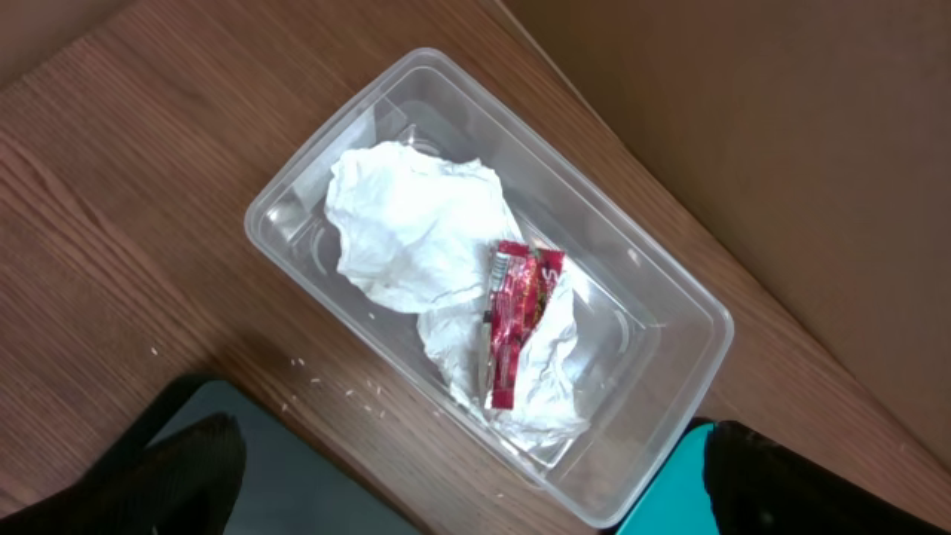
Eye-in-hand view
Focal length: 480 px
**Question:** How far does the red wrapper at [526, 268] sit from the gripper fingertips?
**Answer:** approximately 31.1 cm

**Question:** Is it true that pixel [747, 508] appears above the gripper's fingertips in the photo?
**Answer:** no

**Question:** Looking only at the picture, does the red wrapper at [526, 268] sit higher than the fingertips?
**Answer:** yes

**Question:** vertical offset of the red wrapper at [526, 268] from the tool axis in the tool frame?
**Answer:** down 10.4 cm

